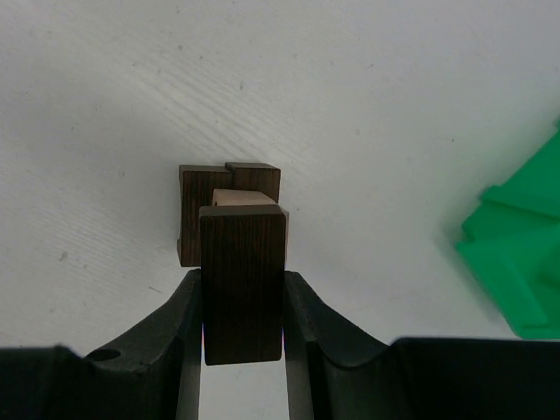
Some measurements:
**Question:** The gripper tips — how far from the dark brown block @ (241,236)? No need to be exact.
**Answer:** 2 centimeters

